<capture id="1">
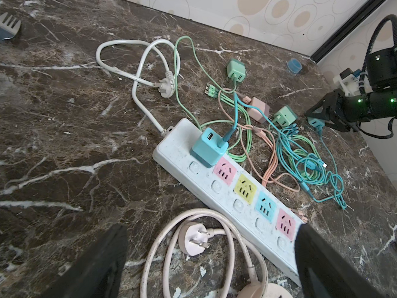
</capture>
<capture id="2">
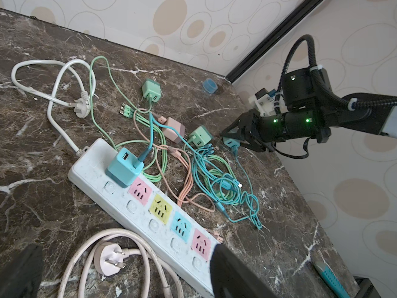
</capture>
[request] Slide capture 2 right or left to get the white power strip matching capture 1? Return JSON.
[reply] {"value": "right"}
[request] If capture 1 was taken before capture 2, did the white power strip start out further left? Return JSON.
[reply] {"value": "no"}
